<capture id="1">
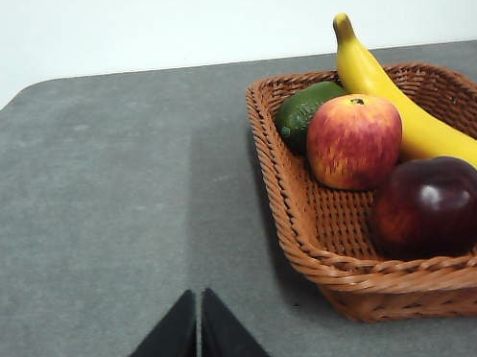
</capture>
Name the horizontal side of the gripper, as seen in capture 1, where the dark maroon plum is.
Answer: right
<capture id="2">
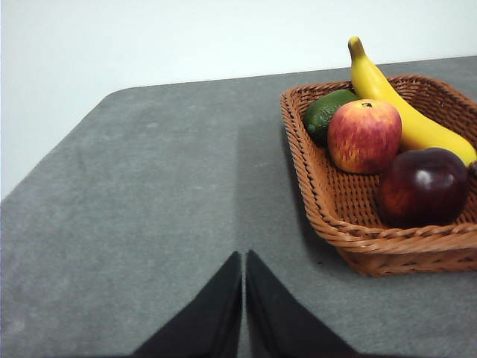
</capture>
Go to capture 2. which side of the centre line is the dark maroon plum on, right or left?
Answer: right
